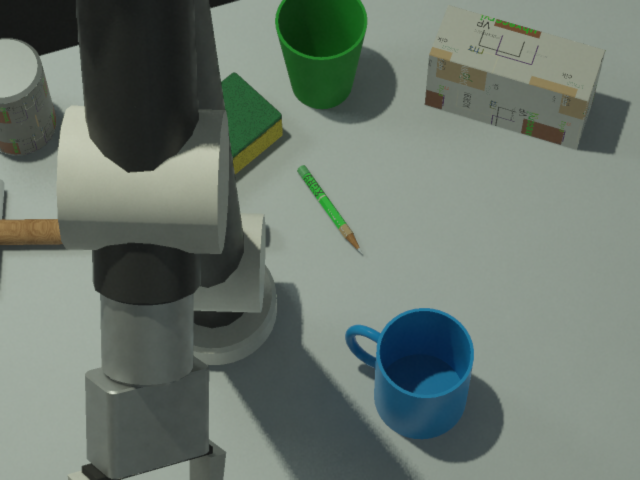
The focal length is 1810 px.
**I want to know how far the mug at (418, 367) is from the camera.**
171 cm

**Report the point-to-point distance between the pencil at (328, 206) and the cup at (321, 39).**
18 cm

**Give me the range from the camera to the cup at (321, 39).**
185 cm

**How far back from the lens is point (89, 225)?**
110 cm

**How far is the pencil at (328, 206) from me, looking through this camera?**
178 cm

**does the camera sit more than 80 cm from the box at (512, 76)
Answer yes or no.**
yes

